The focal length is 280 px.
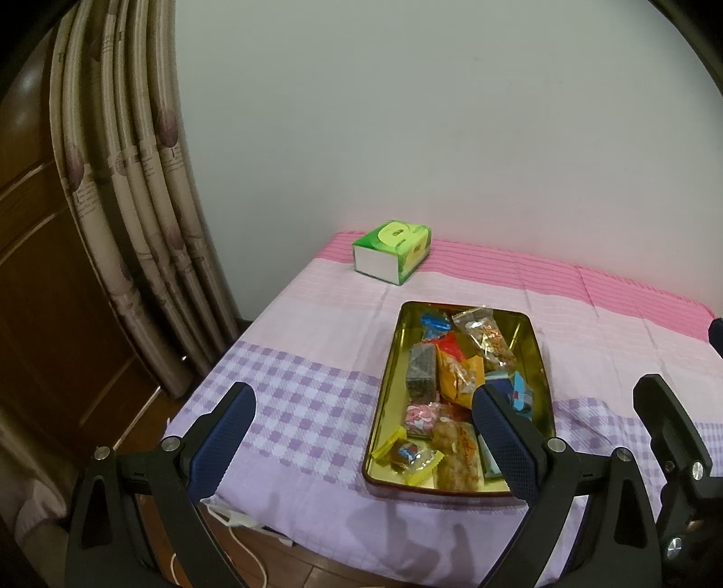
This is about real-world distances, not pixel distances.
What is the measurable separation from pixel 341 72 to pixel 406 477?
0.703 m

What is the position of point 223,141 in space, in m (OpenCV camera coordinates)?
(-0.407, -0.478, 0.640)

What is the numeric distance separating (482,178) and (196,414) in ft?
2.132

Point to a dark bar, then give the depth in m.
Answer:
(421, 371), 0.268 m

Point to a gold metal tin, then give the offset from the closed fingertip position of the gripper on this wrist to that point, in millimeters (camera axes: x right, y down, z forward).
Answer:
(388, 376), offset (29, 43, 168)

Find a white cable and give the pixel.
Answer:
(244, 547)

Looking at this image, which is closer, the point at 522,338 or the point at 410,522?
the point at 410,522

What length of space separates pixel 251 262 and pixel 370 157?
0.552 m

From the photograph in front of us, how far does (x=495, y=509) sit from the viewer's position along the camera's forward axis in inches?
7.60

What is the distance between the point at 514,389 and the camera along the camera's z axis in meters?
0.239

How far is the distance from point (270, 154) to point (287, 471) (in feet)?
2.305

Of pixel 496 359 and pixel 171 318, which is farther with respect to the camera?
pixel 171 318

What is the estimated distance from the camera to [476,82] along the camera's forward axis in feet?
1.241

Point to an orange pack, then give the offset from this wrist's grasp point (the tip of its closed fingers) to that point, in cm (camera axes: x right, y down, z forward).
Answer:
(458, 373), offset (10.0, 3.6, 14.2)

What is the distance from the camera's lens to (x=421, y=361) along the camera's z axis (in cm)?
28.1

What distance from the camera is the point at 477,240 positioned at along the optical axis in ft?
1.932

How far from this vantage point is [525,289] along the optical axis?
0.461 m

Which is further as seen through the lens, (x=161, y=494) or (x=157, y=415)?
(x=157, y=415)

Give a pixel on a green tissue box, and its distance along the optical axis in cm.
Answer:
(392, 251), 46.3 cm

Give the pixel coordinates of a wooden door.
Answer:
[40, 272]

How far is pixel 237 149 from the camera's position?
2.125 feet

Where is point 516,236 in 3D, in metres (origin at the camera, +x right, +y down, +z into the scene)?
(0.345, -0.154, 0.544)

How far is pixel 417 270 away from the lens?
52.6cm
